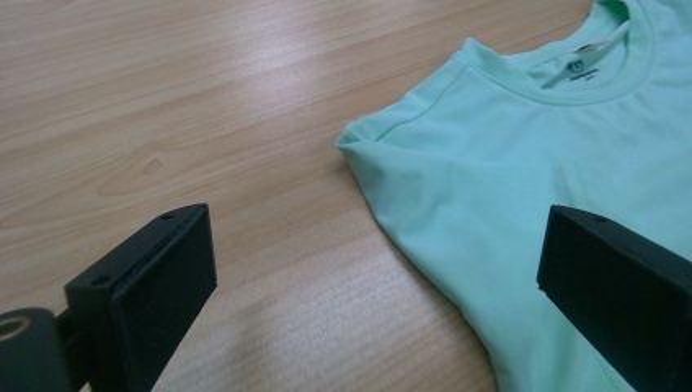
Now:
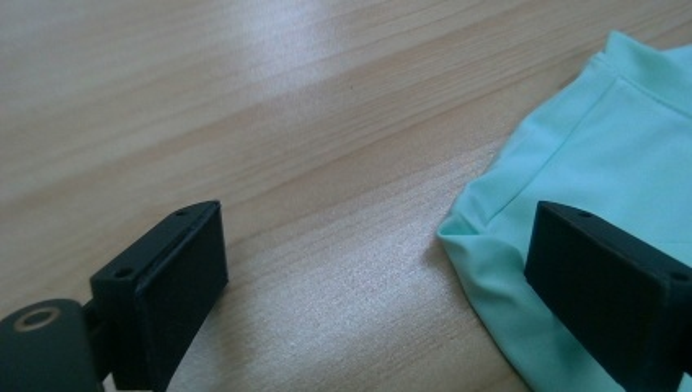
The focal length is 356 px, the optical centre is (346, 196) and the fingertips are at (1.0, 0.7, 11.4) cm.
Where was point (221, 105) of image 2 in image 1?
[204, 81]
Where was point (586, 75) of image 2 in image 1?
[448, 64]
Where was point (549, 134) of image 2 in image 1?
[422, 100]
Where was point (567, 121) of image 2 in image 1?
[434, 92]
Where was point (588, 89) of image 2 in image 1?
[449, 72]
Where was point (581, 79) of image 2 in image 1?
[445, 66]
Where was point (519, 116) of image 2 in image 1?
[407, 91]
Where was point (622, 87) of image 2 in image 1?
[470, 71]
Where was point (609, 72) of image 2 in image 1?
[462, 62]
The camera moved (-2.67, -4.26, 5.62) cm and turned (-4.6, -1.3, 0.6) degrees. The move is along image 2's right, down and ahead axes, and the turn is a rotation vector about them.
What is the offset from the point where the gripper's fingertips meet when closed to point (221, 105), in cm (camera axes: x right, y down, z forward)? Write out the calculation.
In image 1: (204, 81)
Lens distortion: small
With the camera's turn undone = (204, 81) rotated by (4.6, 1.3, -0.6) degrees = (208, 51)
Shift in y = 51 − 105 = -54 px
Pixels from centre = 51 − 196 = -145 px
Depth = (focal length × move down − pixels from centre × move ahead) / shift = (356 × (-4.26) − (-145) × 5.62) / (-54) = (-1516.56 − (-814.9)) / (-54) = -701.66 / (-54) = 13.0 cm
Right of the camera = (x − centre x) × depth / focal length = (221 − 346) × 13.0 / 356 = -4.6 cm
Down from the camera = (y − centre y) × depth / focal length = (105 − 196) × 13.0 / 356 = -3.3 cm
Offset = (right, down, depth) − fingertips = (-4.6, -3.3, 13.0) − (1.0, 0.7, 11.4) = (-5.6, -4.0, 1.6) cm
Is that point where the fingertips would close? no
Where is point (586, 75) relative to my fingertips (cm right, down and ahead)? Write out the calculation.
In image 1: (448, 64)
Lens distortion: small
With the camera's turn undone = (448, 64) rotated by (4.6, 1.3, -0.6) degrees = (459, 28)
Shift in x = 459 − 586 = -127 px
Pixels from centre = 459 − 346 = 113 px
Depth = (focal length × move right − pixels from centre × move ahead) / shift = (356 × (-2.67) − 113 × 5.62) / (-127) = (-950.52 − 635.06) / (-127) = -1585.58 / (-127) = 12.5 cm
Right of the camera ≈ 8.6 cm
Down from the camera ≈ -4.3 cm
Offset = (right, down, depth) − fingertips = (8.6, -4.3, 12.5) − (1.0, 0.7, 11.4) = (7.6, -5.0, 1.1) cm
Is that point where the fingertips would close? no
